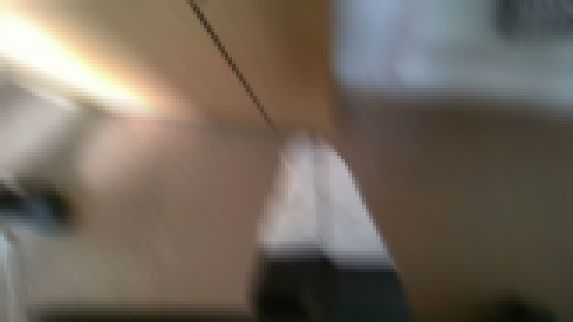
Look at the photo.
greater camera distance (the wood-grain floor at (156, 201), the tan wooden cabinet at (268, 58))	the wood-grain floor
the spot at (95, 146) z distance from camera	32.5 inches
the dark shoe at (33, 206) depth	29.0 inches
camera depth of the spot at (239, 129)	29.8 inches
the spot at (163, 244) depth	28.8 inches
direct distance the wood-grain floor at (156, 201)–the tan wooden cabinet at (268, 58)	20.7 inches
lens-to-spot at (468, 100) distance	26.0 inches
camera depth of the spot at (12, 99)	35.9 inches
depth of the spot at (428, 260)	24.5 inches
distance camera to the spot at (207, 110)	27.6 inches
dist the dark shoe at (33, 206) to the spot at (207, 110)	20.3 inches
